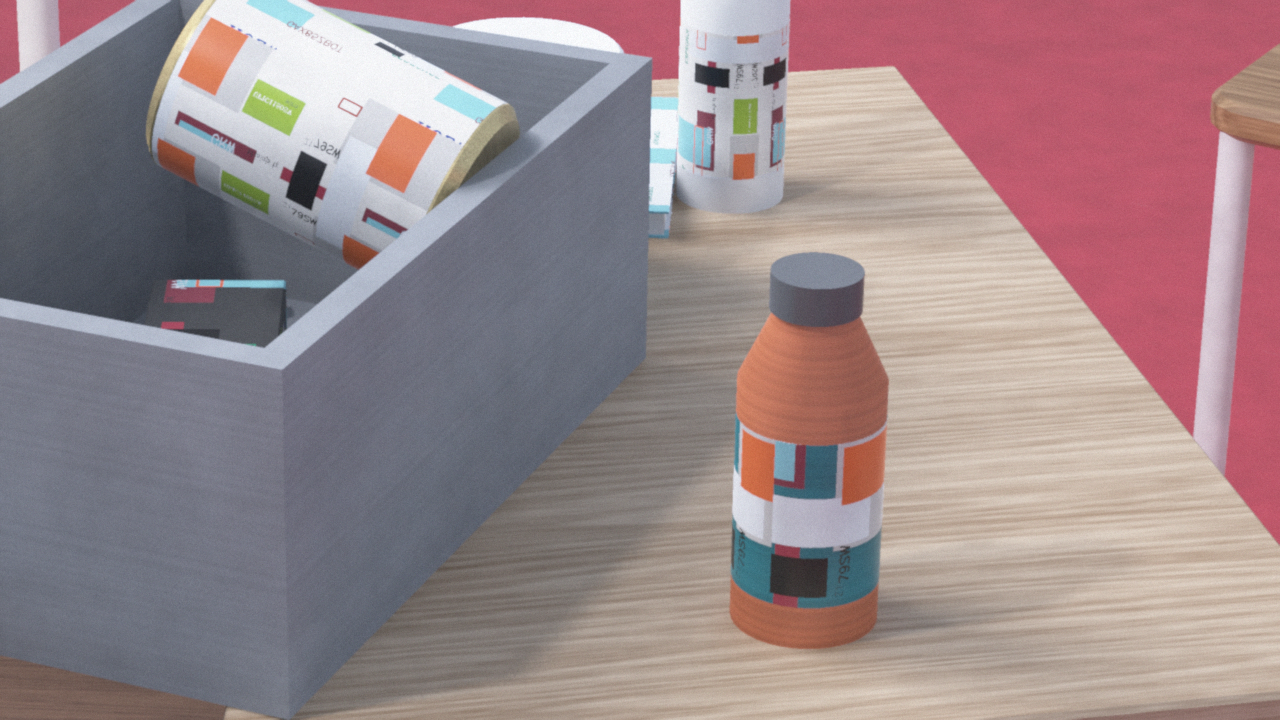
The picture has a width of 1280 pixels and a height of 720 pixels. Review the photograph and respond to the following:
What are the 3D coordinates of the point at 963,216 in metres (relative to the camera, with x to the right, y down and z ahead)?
(0.133, -0.059, 1.599)

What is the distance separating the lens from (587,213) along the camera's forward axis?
4.519 feet

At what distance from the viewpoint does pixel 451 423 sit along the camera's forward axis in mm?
1291

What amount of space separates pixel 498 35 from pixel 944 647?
313 millimetres

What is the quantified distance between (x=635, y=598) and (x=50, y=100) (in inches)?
11.35

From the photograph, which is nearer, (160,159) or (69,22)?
(160,159)

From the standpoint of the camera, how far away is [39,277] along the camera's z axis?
1.40m

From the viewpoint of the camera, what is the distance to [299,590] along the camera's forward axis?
119.8 cm

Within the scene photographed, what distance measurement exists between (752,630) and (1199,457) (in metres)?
0.22

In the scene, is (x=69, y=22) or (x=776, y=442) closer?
(x=776, y=442)

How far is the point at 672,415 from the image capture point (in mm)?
1418

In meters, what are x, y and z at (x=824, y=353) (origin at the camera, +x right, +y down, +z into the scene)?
(0.058, -0.002, 1.222)

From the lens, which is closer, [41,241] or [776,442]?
[776,442]

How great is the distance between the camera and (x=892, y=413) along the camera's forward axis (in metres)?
1.42

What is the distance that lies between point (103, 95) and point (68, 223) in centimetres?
4.9

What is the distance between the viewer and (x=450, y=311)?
1.27m

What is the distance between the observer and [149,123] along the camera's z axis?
4.325 feet
